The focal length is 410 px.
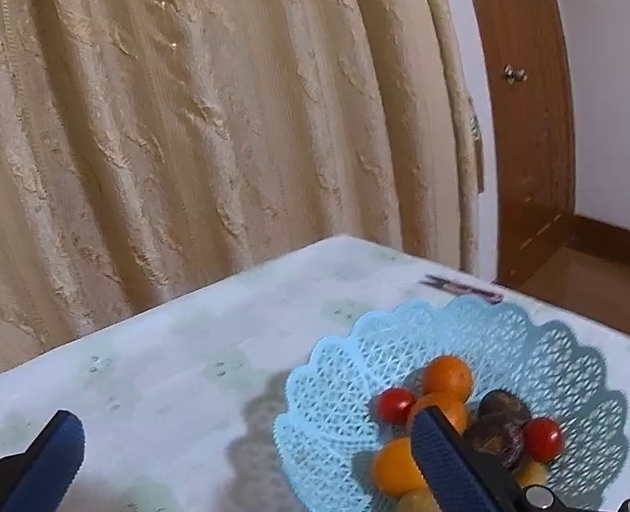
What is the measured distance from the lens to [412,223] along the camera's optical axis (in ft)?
3.148

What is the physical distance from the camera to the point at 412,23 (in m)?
0.799

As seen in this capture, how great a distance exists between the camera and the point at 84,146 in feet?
1.851

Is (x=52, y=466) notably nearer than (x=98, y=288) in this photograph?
Yes

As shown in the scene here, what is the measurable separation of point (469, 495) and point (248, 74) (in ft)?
2.553

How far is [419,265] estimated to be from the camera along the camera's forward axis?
1.607 feet

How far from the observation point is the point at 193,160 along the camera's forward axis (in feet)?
2.107

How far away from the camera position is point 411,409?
0.833 ft

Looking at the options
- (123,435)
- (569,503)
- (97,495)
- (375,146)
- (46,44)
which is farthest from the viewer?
(375,146)

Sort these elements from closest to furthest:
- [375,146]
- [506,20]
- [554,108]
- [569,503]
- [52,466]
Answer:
[52,466] < [569,503] < [375,146] < [506,20] < [554,108]

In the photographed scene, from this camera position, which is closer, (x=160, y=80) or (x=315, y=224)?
(x=160, y=80)

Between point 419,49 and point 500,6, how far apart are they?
2.815 feet

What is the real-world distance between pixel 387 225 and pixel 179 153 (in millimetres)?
474

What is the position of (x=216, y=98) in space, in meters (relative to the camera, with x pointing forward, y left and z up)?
(0.589, 0.143, 0.248)

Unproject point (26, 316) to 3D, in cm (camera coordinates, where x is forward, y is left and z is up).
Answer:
(54.1, 46.7, -9.1)

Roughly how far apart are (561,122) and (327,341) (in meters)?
2.100

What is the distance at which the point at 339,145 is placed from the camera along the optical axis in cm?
81.4

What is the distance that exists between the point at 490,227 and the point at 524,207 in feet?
1.095

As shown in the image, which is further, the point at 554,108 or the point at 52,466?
the point at 554,108

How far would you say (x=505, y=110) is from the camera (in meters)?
1.379

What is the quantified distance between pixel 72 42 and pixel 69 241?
334 millimetres

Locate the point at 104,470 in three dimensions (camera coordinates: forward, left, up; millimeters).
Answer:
(249, 155, -162)

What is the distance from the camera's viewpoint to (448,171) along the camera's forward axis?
3.098ft
